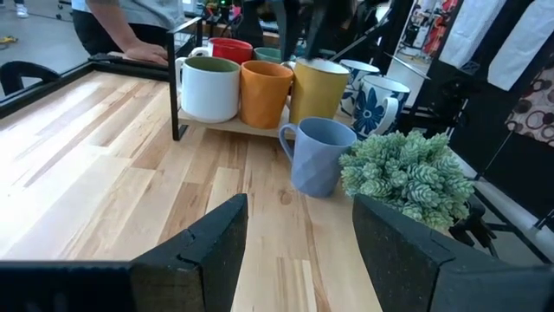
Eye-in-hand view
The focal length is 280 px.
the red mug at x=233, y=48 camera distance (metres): 0.551
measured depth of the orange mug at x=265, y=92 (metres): 0.458
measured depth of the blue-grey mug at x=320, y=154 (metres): 0.391
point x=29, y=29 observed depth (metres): 3.857
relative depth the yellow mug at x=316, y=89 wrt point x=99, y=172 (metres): 0.061
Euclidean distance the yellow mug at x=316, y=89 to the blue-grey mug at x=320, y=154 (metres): 0.126
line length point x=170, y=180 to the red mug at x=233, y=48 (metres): 0.294
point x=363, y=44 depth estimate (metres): 0.698
